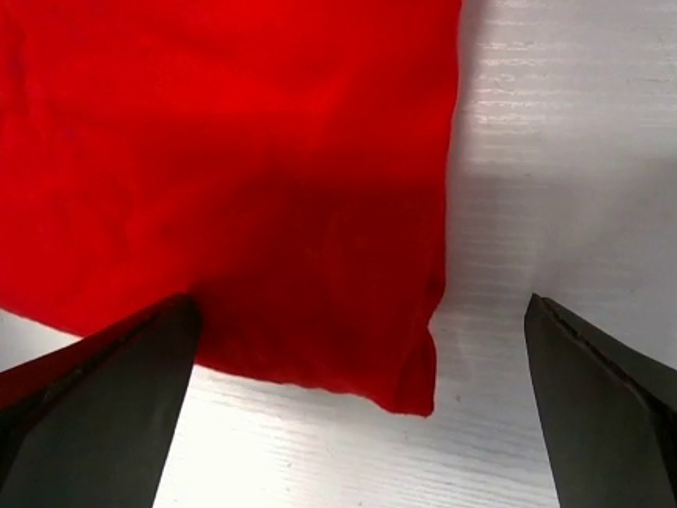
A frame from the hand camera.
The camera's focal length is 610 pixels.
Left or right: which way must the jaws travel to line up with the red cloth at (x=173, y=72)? left
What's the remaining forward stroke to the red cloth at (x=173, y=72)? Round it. 1 inch
